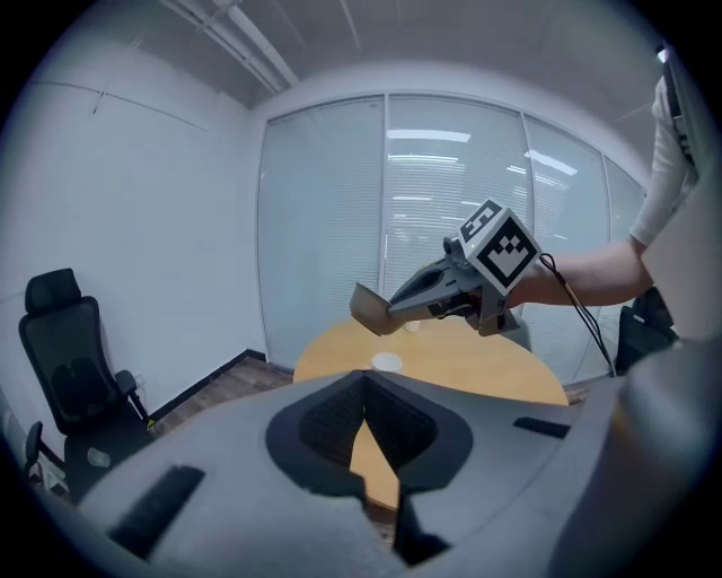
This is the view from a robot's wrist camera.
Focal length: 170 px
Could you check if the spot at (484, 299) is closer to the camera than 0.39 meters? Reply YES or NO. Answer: YES
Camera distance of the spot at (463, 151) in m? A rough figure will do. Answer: About 0.88 meters
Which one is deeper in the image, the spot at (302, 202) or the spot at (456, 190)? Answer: The spot at (302, 202)
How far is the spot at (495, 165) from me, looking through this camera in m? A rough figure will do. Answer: About 0.84 meters
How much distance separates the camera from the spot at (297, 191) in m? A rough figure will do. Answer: About 1.18 meters
